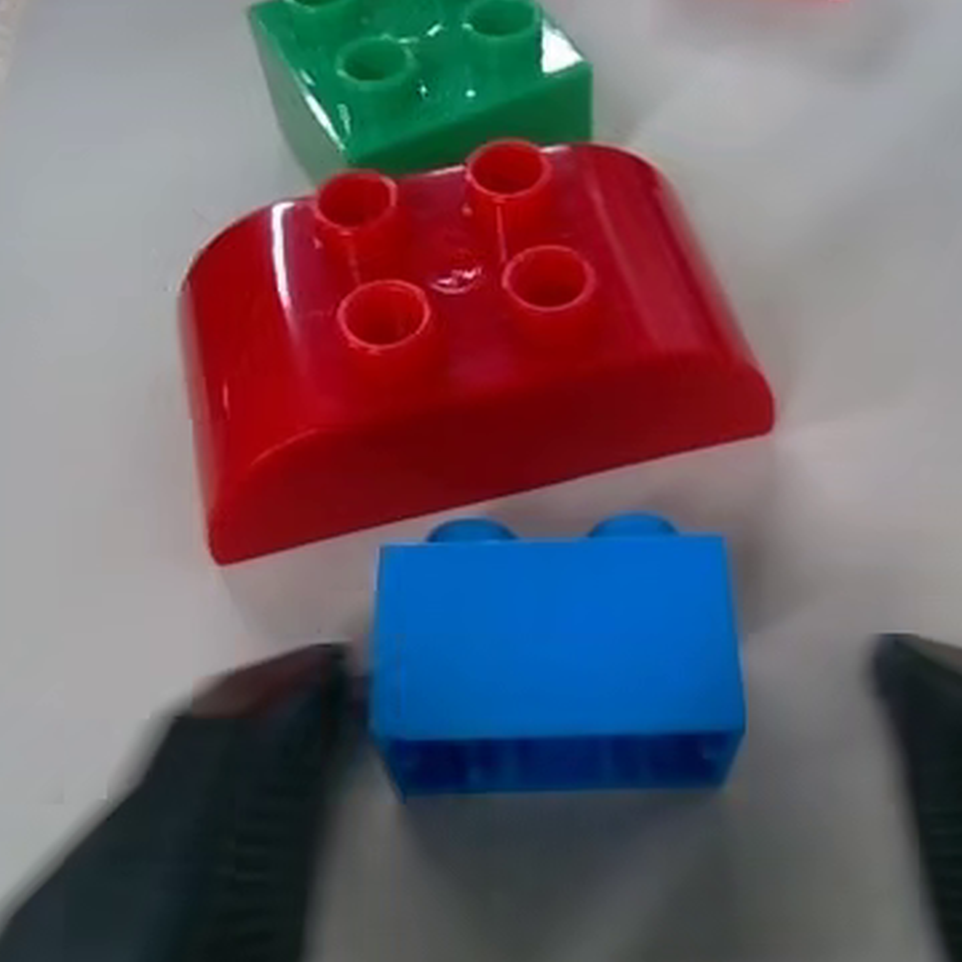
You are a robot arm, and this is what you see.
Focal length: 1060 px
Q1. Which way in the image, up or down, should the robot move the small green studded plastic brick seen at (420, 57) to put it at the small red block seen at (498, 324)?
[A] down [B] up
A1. [A]

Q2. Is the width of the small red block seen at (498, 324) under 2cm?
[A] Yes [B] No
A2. [B]

